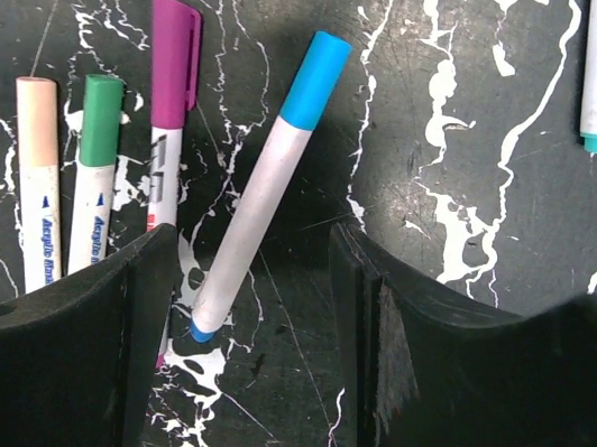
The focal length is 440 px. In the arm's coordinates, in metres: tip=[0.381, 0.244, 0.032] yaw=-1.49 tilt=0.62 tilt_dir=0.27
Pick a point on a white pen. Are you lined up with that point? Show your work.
White pen: pixel (324, 61)
Going straight down, the gripper lands at: (256, 223)
Gap right in the image ≈ 0.023 m
Gap up in the image ≈ 0.056 m
Image right, in the arm's axes = (cos(yaw), sin(yaw)) = (cos(-1.49), sin(-1.49)) = (0.081, -0.997)
Image up, in the arm's axes = (-sin(yaw), cos(yaw)) = (0.997, 0.081)
Move = gap right * image right + gap up * image up = 0.023 * (0.081, -0.997) + 0.056 * (0.997, 0.081) = (0.058, -0.018) m
Target = tip + move = (0.381, 0.244) + (0.058, -0.018) = (0.439, 0.226) m
Distance to move = sqrt(0.058^2 + (-0.018)^2) = 0.061 m
Lined up (within 0.02 m)? 0.061 >= 0.02, so no
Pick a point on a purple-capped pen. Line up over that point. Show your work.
Purple-capped pen: pixel (177, 21)
Going straight down, the gripper lands at: (256, 223)
Gap right in the image ≈ -0.023 m
Gap up in the image ≈ 0.067 m
Image right, in the arm's axes = (cos(yaw), sin(yaw)) = (cos(-1.49), sin(-1.49)) = (0.081, -0.997)
Image up, in the arm's axes = (-sin(yaw), cos(yaw)) = (0.997, 0.081)
Move = gap right * image right + gap up * image up = -0.023 * (0.081, -0.997) + 0.067 * (0.997, 0.081) = (0.065, 0.028) m
Target = tip + move = (0.381, 0.244) + (0.065, 0.028) = (0.446, 0.272) m
Distance to move = sqrt(0.065^2 + 0.028^2) = 0.071 m
Lined up before moving (within 0.02 m)? 0.071 >= 0.02, so no
